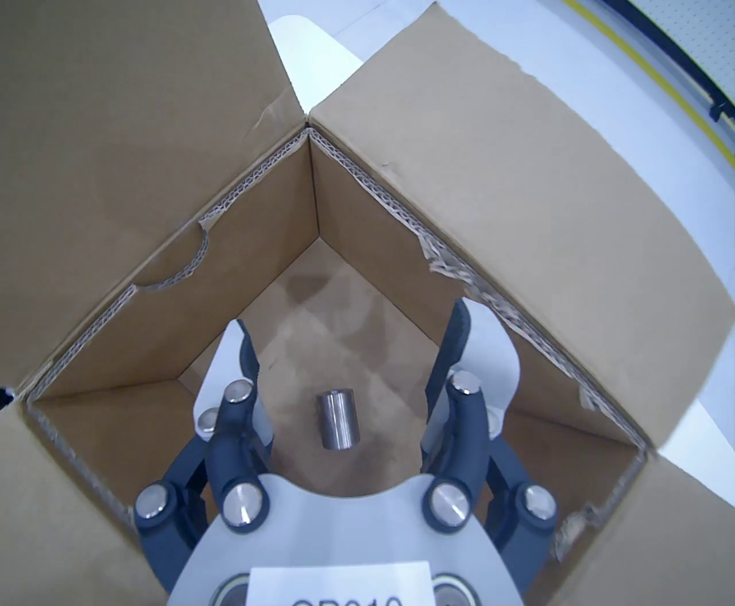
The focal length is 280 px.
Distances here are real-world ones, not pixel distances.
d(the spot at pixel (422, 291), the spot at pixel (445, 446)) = 0.172 m.
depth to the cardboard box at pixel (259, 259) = 0.244 m.
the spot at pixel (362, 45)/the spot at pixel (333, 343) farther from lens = The spot at pixel (362, 45).
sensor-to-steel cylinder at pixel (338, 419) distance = 0.255 m.
